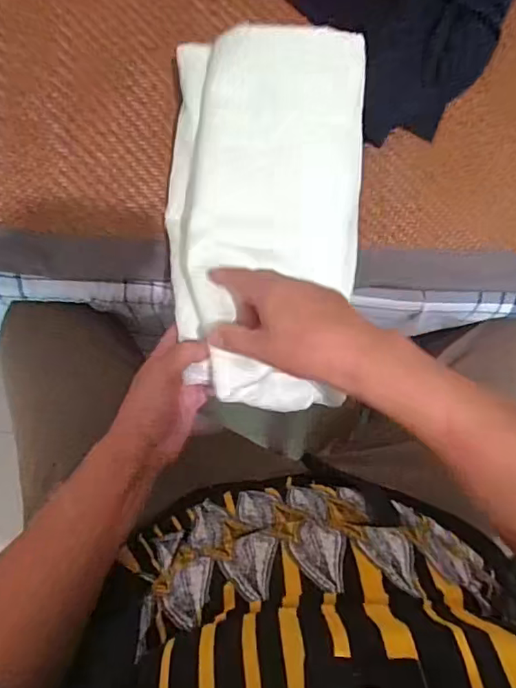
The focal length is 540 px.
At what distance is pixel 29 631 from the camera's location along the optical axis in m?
0.318

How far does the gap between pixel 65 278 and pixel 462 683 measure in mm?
470

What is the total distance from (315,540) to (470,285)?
36.5 cm

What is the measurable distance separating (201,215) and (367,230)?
0.188 metres

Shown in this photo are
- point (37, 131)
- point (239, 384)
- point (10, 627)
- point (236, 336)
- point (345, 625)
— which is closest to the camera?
point (345, 625)

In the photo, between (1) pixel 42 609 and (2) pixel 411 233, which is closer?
(1) pixel 42 609

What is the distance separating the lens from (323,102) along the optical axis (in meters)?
0.490

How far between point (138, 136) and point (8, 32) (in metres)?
0.160

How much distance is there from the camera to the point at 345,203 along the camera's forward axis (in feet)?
1.615

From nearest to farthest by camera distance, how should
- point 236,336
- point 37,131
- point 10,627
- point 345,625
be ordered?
point 345,625 → point 10,627 → point 236,336 → point 37,131

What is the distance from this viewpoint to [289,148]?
0.479 meters

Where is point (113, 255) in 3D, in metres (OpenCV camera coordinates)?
(-0.145, -0.088, 0.537)

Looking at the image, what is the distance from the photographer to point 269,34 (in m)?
0.477

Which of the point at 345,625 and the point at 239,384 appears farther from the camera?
the point at 239,384

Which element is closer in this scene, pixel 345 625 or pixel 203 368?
pixel 345 625

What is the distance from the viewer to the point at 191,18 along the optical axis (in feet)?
1.881

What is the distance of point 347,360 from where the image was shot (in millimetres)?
339

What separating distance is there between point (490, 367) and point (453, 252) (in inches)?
5.35

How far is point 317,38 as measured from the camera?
18.97 inches

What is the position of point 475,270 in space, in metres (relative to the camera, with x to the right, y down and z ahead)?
(0.228, -0.077, 0.562)

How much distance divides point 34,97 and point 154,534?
0.430m

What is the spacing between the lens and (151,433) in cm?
40.8

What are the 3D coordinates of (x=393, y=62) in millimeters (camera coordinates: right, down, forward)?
(139, -288, 551)
